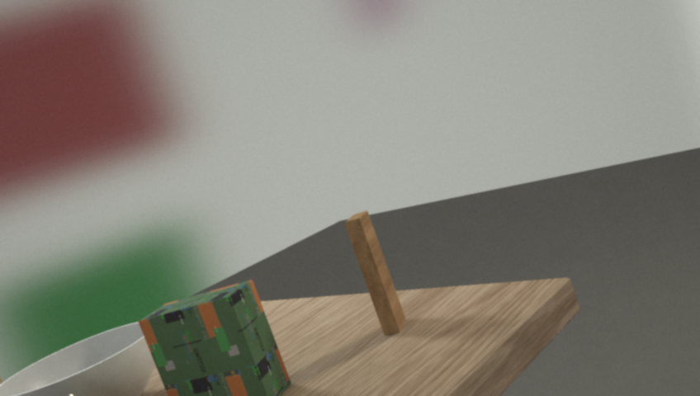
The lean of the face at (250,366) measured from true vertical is 0°.
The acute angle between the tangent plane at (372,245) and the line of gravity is 1°.
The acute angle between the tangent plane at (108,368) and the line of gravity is 8°.
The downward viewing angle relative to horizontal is 6°.
